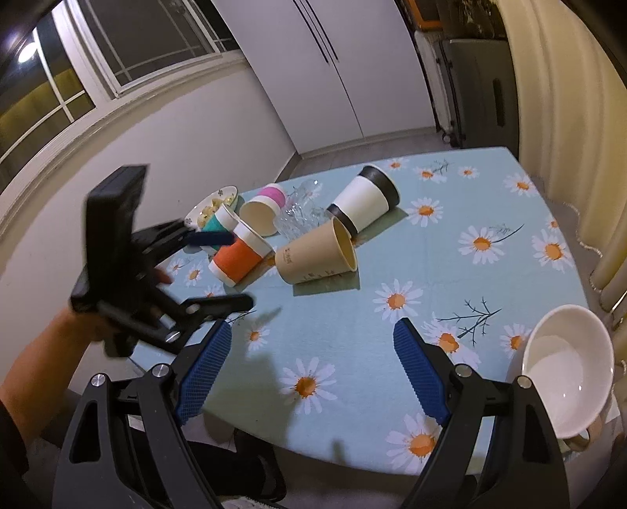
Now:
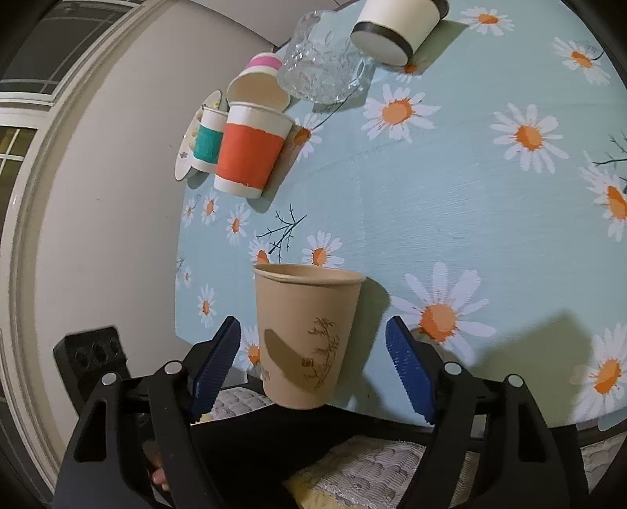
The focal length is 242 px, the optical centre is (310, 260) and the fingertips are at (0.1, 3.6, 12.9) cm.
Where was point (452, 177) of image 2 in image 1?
[341, 315]
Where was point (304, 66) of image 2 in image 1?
[290, 222]
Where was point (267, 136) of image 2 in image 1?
[253, 252]
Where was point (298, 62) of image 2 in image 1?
[288, 217]
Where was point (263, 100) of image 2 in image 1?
[260, 225]
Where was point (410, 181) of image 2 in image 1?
[318, 310]
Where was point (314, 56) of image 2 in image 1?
[298, 216]
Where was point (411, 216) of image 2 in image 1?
[311, 329]
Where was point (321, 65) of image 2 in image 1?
[300, 225]
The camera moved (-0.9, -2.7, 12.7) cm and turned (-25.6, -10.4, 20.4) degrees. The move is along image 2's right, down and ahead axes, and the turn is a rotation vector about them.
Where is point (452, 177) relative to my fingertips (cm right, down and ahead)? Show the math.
Same point in image 1: (341, 315)
Lens distortion: too large to triangulate
Estimated depth ~ 12.5 cm
Right of the camera ~ 8.9 cm
Down from the camera ~ -5.2 cm
From the fingertips = (right, down, depth) - fingertips = (8.9, -5.2, 12.5) - (0.1, 3.6, 12.9) = (8.8, -8.8, -0.4) cm
Between the fingers? no
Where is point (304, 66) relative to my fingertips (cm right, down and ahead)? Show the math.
Same point in image 1: (290, 222)
Lens distortion: too large to triangulate
Estimated depth ~ 15.8 cm
Right of the camera ~ -0.5 cm
Down from the camera ~ -16.7 cm
From the fingertips = (right, down, depth) - fingertips = (-0.5, -16.7, 15.8) - (0.1, 3.6, 12.9) = (-0.6, -20.3, 2.9) cm
Between the fingers? no
